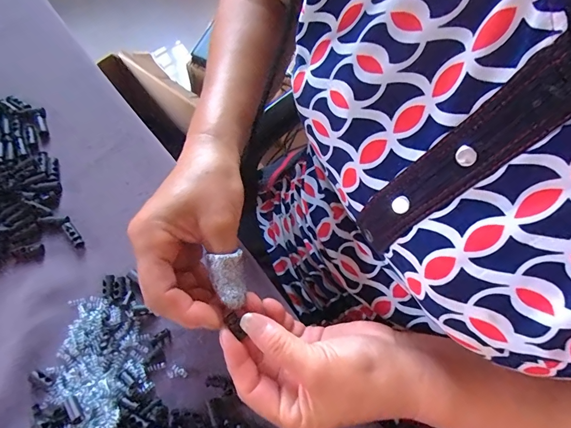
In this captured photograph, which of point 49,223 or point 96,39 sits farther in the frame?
point 96,39

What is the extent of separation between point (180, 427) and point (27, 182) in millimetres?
257

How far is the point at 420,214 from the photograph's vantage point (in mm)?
206

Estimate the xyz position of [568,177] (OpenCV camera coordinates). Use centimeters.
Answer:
(12.5, -1.6, 16.3)

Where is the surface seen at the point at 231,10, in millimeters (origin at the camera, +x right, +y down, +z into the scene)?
(-48, -182, 329)

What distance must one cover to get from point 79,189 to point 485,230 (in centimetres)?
33.8

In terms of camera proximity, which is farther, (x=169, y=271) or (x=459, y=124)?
(x=169, y=271)

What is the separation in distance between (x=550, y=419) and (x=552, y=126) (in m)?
0.184

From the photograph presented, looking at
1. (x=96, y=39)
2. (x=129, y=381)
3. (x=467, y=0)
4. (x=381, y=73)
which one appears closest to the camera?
(x=467, y=0)

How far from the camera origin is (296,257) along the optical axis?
0.390m

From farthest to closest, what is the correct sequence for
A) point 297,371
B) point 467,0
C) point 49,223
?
point 49,223 > point 297,371 > point 467,0

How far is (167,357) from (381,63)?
26.1cm

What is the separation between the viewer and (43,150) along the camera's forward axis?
35.8 cm

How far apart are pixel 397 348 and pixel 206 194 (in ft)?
0.524

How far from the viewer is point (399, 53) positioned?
0.198 metres

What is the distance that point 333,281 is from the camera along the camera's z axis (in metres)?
0.342

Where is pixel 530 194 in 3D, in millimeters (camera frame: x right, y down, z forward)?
(117, -9, 174)

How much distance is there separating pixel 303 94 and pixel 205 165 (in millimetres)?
85

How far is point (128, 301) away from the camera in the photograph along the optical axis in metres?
0.302

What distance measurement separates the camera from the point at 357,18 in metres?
0.220

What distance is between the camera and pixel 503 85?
0.549 ft

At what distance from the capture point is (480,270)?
0.612 feet

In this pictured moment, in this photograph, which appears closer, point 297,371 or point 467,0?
point 467,0
